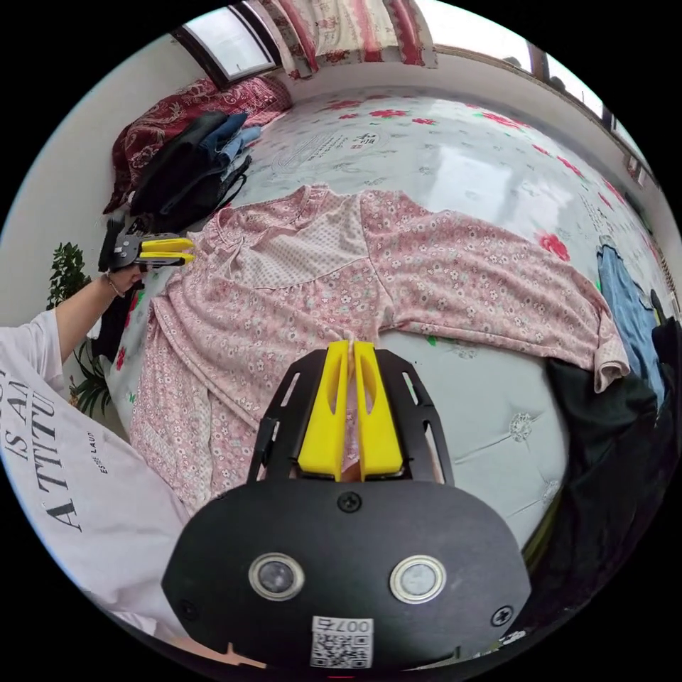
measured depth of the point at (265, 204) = 31.3 centimetres
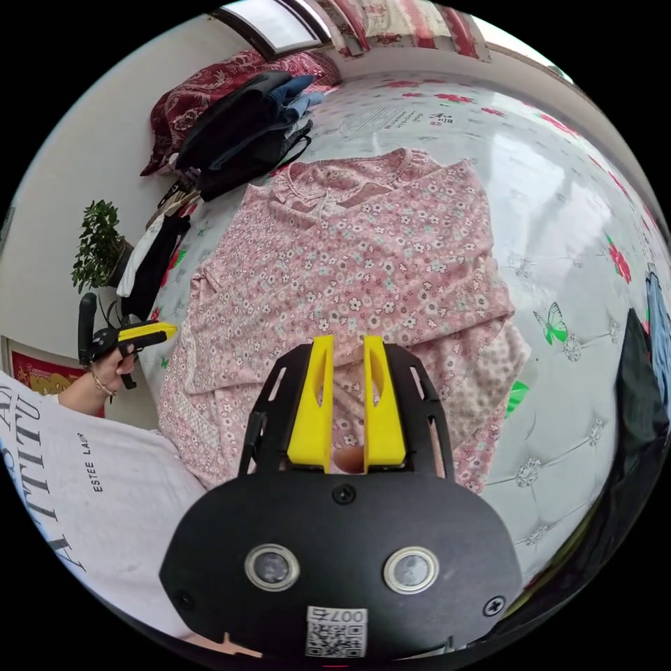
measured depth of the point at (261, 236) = 29.3 centimetres
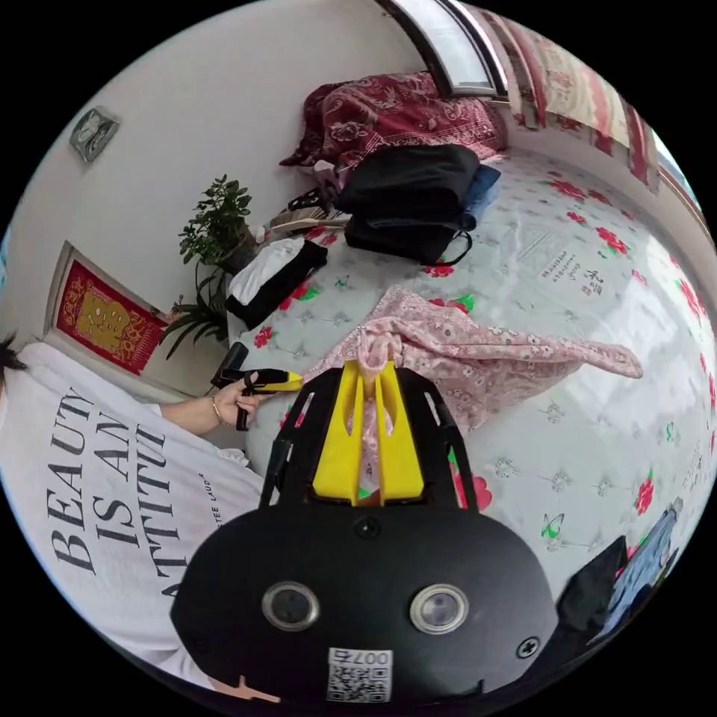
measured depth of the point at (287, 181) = 89.5 centimetres
